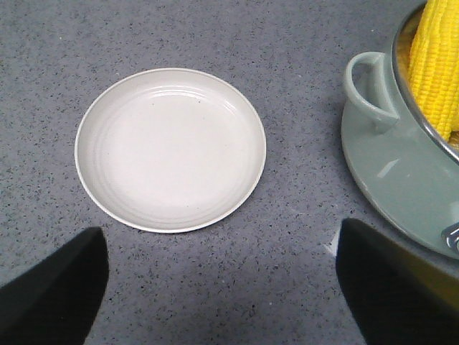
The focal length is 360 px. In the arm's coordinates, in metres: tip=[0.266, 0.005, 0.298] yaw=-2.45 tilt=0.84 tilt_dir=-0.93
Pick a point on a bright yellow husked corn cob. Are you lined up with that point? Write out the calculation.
Bright yellow husked corn cob: pixel (434, 53)
Going straight down, the gripper lands at: (202, 303)
Offset right in the picture ≈ 0.187 m
Offset up in the picture ≈ 0.187 m
Picture right, in the arm's axes = (cos(yaw), sin(yaw)) = (cos(-2.45), sin(-2.45)) = (-0.770, -0.638)
Picture up, in the arm's axes = (-sin(yaw), cos(yaw)) = (0.638, -0.770)
Move = offset right × picture right + offset up × picture up = 0.187 × (-0.770, -0.638) + 0.187 × (0.638, -0.770) = (-0.025, -0.263) m
New position = tip + move = (0.266, 0.005) + (-0.025, -0.263) = (0.241, -0.258) m
Distance to move = √((-0.025)² + (-0.263)²) = 0.264 m
Lined up (within 0.02 m)? 0.264 ≥ 0.02, so no
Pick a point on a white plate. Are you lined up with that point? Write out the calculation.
White plate: pixel (171, 143)
Going straight down, the gripper lands at: (202, 303)
Offset right in the picture ≈ -0.039 m
Offset up in the picture ≈ 0.163 m
Picture right, in the arm's axes = (cos(yaw), sin(yaw)) = (cos(-2.45), sin(-2.45)) = (-0.770, -0.638)
Picture up, in the arm's axes = (-sin(yaw), cos(yaw)) = (0.638, -0.770)
Move = offset right × picture right + offset up × picture up = -0.039 × (-0.770, -0.638) + 0.163 × (0.638, -0.770) = (0.134, -0.101) m
New position = tip + move = (0.266, 0.005) + (0.134, -0.101) = (0.400, -0.096) m
Distance to move = √(0.134² + (-0.101)²) = 0.168 m
Lined up (within 0.02 m)? 0.168 ≥ 0.02, so no
